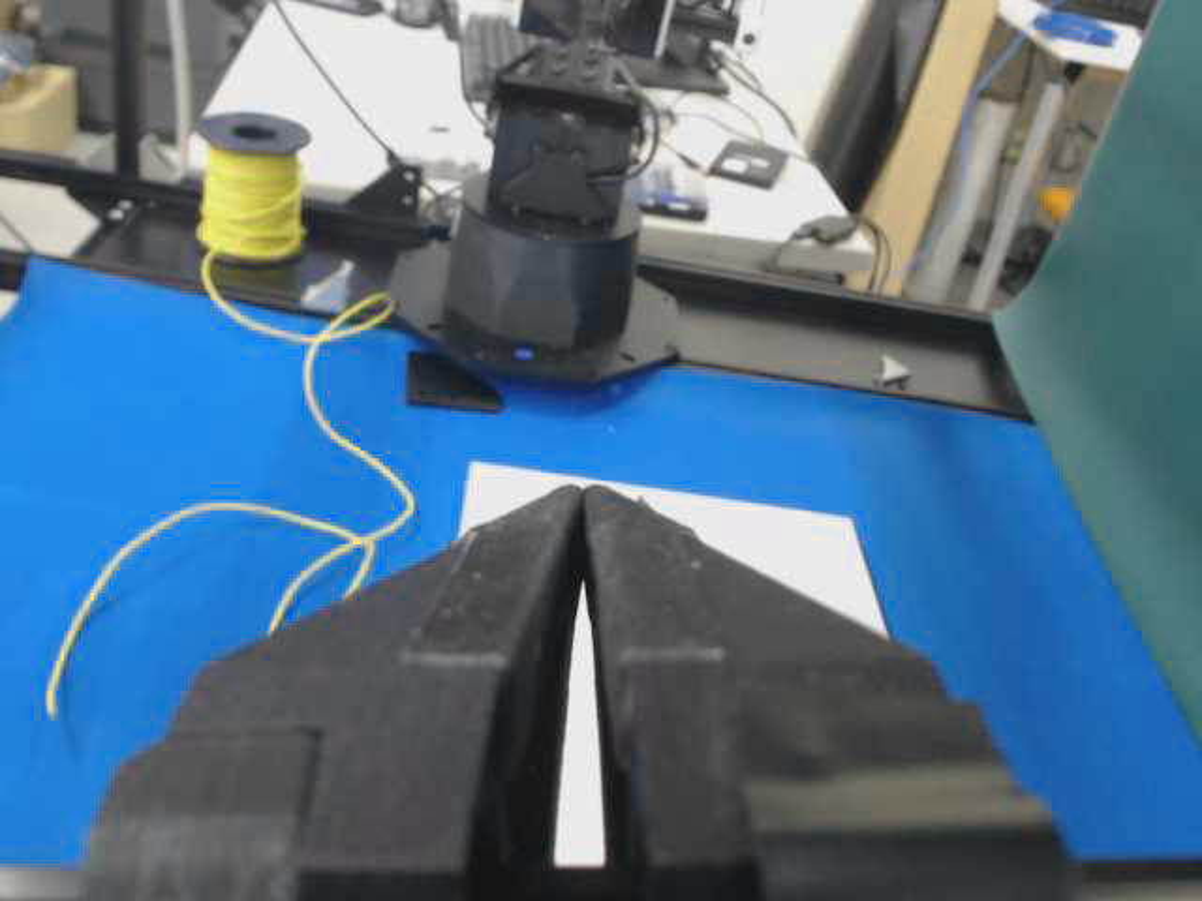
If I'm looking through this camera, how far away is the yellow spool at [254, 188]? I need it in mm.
826 millimetres
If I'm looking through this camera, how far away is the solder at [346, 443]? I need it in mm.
670 millimetres
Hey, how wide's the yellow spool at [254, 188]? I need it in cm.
6.5 centimetres
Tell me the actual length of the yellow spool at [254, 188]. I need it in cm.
10.3 centimetres
